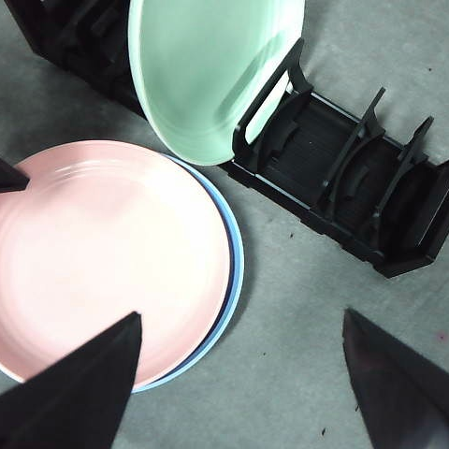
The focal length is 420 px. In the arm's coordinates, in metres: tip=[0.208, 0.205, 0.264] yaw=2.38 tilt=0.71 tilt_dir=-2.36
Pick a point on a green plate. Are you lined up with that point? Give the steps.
Green plate: pixel (204, 55)
Going straight down, the gripper lands at: (232, 355)
Offset right in the picture ~ -0.028 m
Offset up in the picture ~ 0.222 m
Picture right, in the arm's axes = (cos(yaw), sin(yaw)) = (cos(2.38), sin(2.38)) = (-0.724, 0.690)
Picture up, in the arm's axes = (-sin(yaw), cos(yaw)) = (-0.690, -0.724)
Move = offset right * picture right + offset up * picture up = -0.028 * (-0.724, 0.690) + 0.222 * (-0.690, -0.724) = (-0.133, -0.180) m
Goal = tip + move = (0.208, 0.205) + (-0.133, -0.180) = (0.075, 0.025) m
Distance to move = sqrt((-0.133)**2 + (-0.180)**2) = 0.224 m
Lined up (within 0.02 m)? 0.224 >= 0.02, so no
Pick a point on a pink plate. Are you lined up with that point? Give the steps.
Pink plate: pixel (113, 233)
Going straight down, the gripper lands at: (232, 355)
Offset right in the picture ~ -0.107 m
Offset up in the picture ~ 0.100 m
Picture right, in the arm's axes = (cos(yaw), sin(yaw)) = (cos(2.38), sin(2.38)) = (-0.724, 0.690)
Picture up, in the arm's axes = (-sin(yaw), cos(yaw)) = (-0.690, -0.724)
Move = offset right * picture right + offset up * picture up = -0.107 * (-0.724, 0.690) + 0.100 * (-0.690, -0.724) = (0.008, -0.146) m
Goal = tip + move = (0.208, 0.205) + (0.008, -0.146) = (0.216, 0.059) m
Distance to move = sqrt(0.008**2 + (-0.146)**2) = 0.146 m
Lined up (within 0.02 m)? 0.146 >= 0.02, so no
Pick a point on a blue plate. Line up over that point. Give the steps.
Blue plate: pixel (236, 242)
Going straight down, the gripper lands at: (232, 355)
Offset right in the picture ~ 0.001 m
Offset up in the picture ~ 0.092 m
Picture right, in the arm's axes = (cos(yaw), sin(yaw)) = (cos(2.38), sin(2.38)) = (-0.724, 0.690)
Picture up, in the arm's axes = (-sin(yaw), cos(yaw)) = (-0.690, -0.724)
Move = offset right * picture right + offset up * picture up = 0.001 * (-0.724, 0.690) + 0.092 * (-0.690, -0.724) = (-0.064, -0.066) m
Goal = tip + move = (0.208, 0.205) + (-0.064, -0.066) = (0.144, 0.139) m
Distance to move = sqrt((-0.064)**2 + (-0.066)**2) = 0.092 m
Lined up before moving (within 0.02 m)? 0.092 >= 0.02, so no
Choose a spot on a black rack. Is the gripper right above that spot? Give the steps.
Black rack: pixel (369, 191)
Going straight down, the gripper lands at: (232, 355)
Offset right in the picture ~ 0.125 m
Offset up in the picture ~ 0.148 m
Picture right, in the arm's axes = (cos(yaw), sin(yaw)) = (cos(2.38), sin(2.38)) = (-0.724, 0.690)
Picture up, in the arm's axes = (-sin(yaw), cos(yaw)) = (-0.690, -0.724)
Move = offset right * picture right + offset up * picture up = 0.125 * (-0.724, 0.690) + 0.148 * (-0.690, -0.724) = (-0.193, -0.021) m
Goal = tip + move = (0.208, 0.205) + (-0.193, -0.021) = (0.015, 0.184) m
Distance to move = sqrt((-0.193)**2 + (-0.021)**2) = 0.194 m
Lined up (within 0.02 m)? 0.194 >= 0.02, so no
